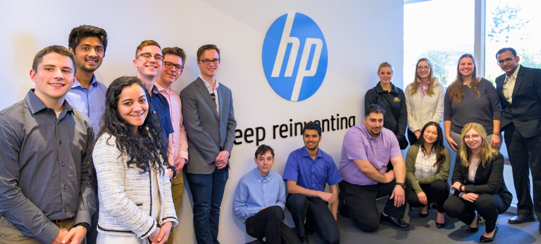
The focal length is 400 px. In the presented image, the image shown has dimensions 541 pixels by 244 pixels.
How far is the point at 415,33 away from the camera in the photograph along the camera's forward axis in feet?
18.2

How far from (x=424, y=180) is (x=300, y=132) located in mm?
1383

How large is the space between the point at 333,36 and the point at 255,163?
166 cm

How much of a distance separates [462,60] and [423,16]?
1.58m

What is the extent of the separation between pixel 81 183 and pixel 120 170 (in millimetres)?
272

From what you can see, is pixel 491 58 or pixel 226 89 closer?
pixel 226 89

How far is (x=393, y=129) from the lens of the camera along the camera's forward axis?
4391 millimetres

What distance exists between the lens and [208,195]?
303 centimetres

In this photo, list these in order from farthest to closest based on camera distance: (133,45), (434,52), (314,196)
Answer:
(434,52) > (314,196) > (133,45)

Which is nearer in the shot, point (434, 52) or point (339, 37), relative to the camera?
point (339, 37)

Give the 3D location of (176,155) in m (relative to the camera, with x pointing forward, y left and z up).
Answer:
(2.82, 0.67, -0.24)

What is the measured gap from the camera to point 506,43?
15.3ft

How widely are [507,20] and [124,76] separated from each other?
450 cm

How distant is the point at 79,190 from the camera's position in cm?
189

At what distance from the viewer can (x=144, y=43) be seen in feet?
8.16

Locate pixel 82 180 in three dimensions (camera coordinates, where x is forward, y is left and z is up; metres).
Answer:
(1.90, 0.90, -0.28)

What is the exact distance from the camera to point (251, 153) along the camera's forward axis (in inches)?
138

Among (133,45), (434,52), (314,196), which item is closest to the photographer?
(133,45)

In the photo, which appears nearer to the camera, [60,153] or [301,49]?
[60,153]

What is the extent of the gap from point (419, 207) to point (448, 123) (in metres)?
0.98

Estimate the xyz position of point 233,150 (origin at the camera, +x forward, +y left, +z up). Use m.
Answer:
(3.36, 0.31, -0.24)

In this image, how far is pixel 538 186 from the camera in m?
3.76

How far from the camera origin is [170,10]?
2916 millimetres
